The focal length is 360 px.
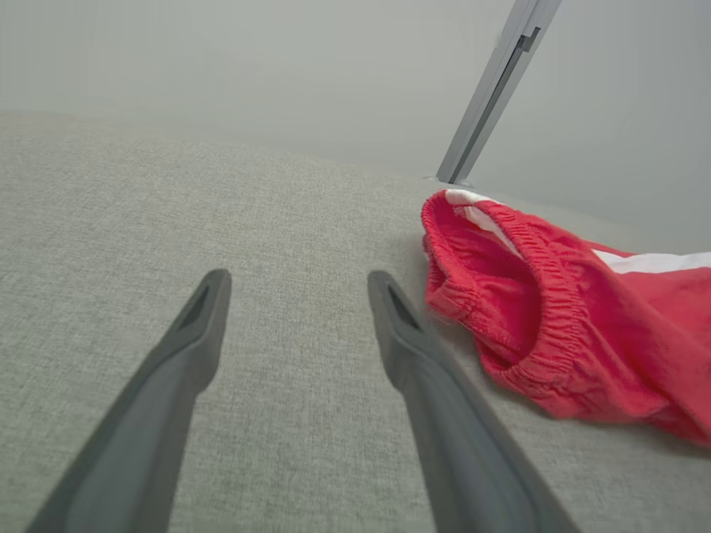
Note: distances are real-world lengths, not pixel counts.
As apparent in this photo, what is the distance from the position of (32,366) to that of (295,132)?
57.5cm

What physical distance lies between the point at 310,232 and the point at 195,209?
8.2cm

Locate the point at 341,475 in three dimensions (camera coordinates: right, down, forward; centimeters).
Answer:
(-0.6, 8.1, 14.2)

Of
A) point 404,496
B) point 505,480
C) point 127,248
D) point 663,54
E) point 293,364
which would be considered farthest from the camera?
point 663,54

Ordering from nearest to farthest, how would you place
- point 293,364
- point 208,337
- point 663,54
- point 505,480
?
1. point 505,480
2. point 208,337
3. point 293,364
4. point 663,54

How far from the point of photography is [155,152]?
0.292 m

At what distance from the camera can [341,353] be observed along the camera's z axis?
183 mm

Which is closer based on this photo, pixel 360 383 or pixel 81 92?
pixel 360 383

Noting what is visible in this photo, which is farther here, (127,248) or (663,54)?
(663,54)

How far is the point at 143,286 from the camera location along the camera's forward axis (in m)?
0.180

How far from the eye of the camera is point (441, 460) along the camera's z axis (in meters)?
0.064

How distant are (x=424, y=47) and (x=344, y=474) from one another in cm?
59.8

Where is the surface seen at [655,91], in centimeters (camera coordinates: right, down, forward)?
(48.7, -28.5, 62.0)

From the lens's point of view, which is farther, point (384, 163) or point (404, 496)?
point (384, 163)

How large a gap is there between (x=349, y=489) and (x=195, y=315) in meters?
0.098

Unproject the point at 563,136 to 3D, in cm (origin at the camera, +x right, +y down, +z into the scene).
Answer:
(36.3, -22.9, 67.1)

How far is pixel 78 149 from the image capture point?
10.60 inches

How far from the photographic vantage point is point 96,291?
0.170 m

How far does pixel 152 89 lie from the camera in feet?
1.915

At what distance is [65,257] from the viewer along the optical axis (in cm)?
18.0

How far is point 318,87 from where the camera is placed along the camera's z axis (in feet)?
1.926

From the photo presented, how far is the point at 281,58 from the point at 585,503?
0.622 m

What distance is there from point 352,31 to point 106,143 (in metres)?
0.412
